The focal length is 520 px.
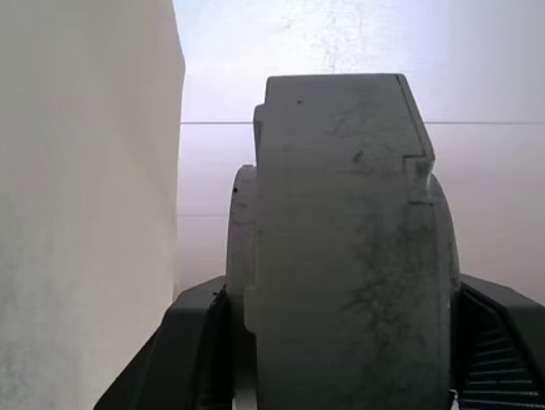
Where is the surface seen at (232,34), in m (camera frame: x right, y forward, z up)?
(-0.069, 0.911, 0.293)

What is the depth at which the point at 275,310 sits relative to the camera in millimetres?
78

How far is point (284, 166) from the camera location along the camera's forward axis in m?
0.090

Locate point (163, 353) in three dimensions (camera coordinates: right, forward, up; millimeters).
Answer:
(-16, 73, -22)

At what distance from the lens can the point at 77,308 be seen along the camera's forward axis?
0.316 meters

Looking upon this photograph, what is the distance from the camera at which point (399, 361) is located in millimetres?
76

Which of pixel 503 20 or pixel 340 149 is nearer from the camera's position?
pixel 340 149

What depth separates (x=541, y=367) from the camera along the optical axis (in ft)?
0.216

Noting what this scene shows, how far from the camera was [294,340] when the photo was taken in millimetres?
76

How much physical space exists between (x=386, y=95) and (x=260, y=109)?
0.081ft

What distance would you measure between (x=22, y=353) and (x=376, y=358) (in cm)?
21.6

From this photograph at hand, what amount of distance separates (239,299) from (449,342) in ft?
0.119

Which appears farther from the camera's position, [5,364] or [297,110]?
[5,364]

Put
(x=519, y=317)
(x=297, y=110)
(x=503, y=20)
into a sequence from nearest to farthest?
(x=519, y=317) < (x=297, y=110) < (x=503, y=20)

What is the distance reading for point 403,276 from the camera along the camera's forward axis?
0.260 ft

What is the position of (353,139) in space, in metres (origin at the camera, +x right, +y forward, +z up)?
(0.015, 0.093, 0.012)

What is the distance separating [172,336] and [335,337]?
2.5 centimetres

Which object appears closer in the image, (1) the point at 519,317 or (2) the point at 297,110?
(1) the point at 519,317

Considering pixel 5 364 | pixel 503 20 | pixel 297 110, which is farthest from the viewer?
pixel 503 20

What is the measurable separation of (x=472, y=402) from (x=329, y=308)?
31mm

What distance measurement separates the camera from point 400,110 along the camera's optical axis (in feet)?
0.322

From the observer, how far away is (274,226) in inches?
3.29

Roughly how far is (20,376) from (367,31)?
2.695 feet
